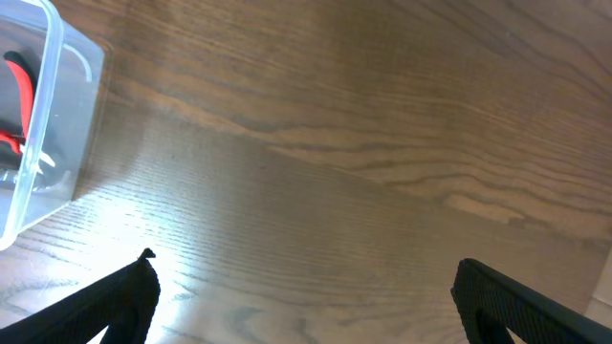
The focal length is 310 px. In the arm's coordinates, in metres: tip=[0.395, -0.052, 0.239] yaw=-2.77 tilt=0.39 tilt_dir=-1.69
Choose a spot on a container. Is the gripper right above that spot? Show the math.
Container: at (52, 52)
Spot straight below the gripper: (260, 182)
Gap right in the image ≈ -0.145 m
Gap up in the image ≈ 0.105 m
Image right, in the arm's axes = (cos(yaw), sin(yaw)) = (cos(-2.77), sin(-2.77)) = (-0.932, -0.363)
Image up, in the arm's axes = (-sin(yaw), cos(yaw)) = (0.363, -0.932)
Move = gap right · image right + gap up · image up = -0.145 · (-0.932, -0.363) + 0.105 · (0.363, -0.932) = (0.173, -0.045) m
Target = tip + move = (0.395, -0.052) + (0.173, -0.045) = (0.568, -0.097) m
Distance to move = √(0.173² + (-0.045)²) = 0.179 m
Lined up (within 0.02 m)? 0.179 ≥ 0.02, so no
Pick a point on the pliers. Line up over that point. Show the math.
Pliers: at (15, 61)
Spot straight below the gripper: (260, 182)
Gap right in the image ≈ -0.218 m
Gap up in the image ≈ 0.116 m
Image right, in the arm's axes = (cos(yaw), sin(yaw)) = (cos(-2.77), sin(-2.77)) = (-0.932, -0.363)
Image up, in the arm's axes = (-sin(yaw), cos(yaw)) = (0.363, -0.932)
Move = gap right · image right + gap up · image up = -0.218 · (-0.932, -0.363) + 0.116 · (0.363, -0.932) = (0.245, -0.029) m
Target = tip + move = (0.395, -0.052) + (0.245, -0.029) = (0.640, -0.081) m
Distance to move = √(0.245² + (-0.029)²) = 0.247 m
Lined up already (within 0.02 m)? 0.247 ≥ 0.02, so no
